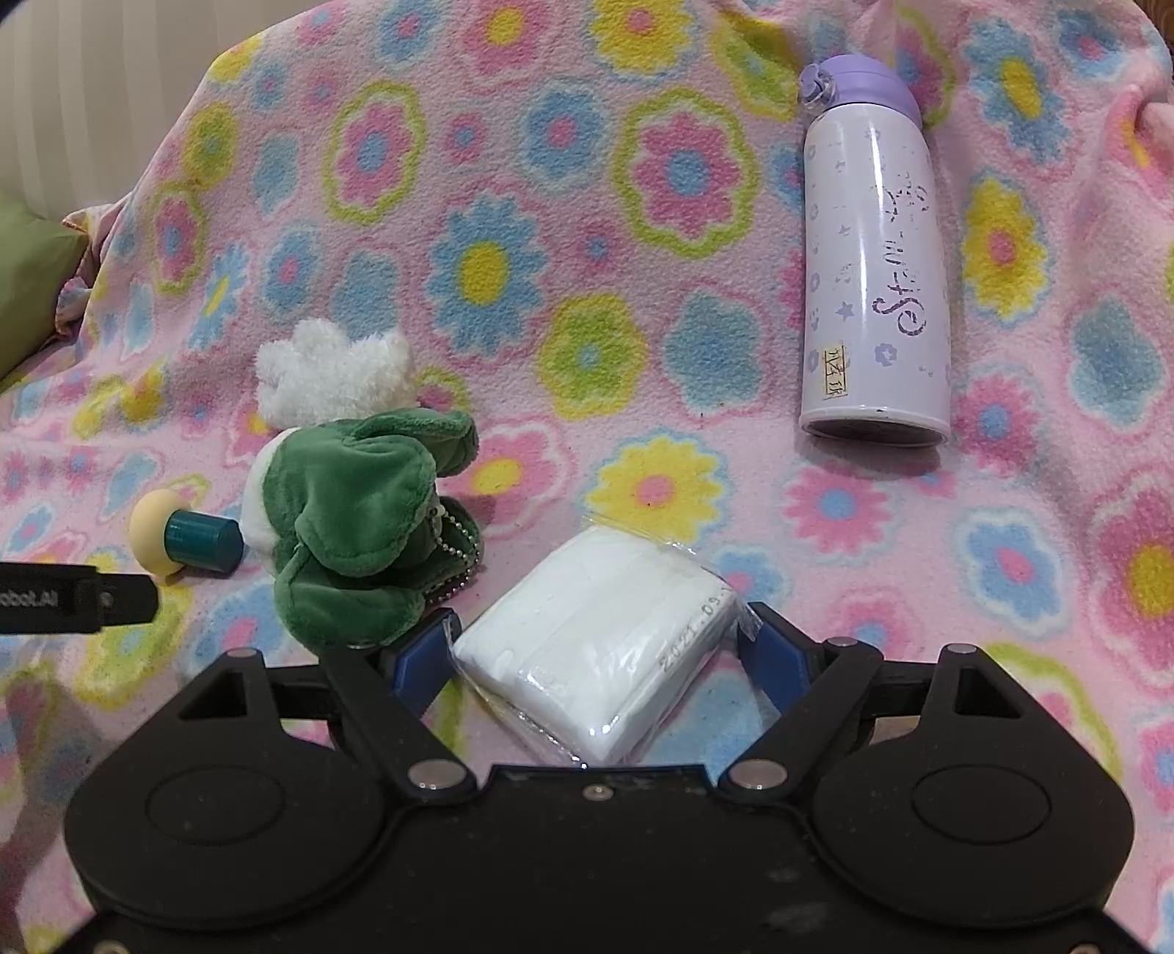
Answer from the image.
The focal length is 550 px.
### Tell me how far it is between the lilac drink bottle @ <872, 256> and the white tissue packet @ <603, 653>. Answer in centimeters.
Best guess: 17.3 cm.

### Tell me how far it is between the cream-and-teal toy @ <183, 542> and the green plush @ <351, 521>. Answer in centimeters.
Best guess: 11.3 cm.

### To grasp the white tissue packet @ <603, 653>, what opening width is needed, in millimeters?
That'd be about 56 mm.

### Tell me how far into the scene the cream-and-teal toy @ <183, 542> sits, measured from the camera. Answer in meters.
The cream-and-teal toy @ <183, 542> sits about 0.177 m away.

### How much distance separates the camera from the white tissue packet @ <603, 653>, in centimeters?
Maybe 10.6 cm.

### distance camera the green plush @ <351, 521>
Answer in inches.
Roughly 5.4 in.

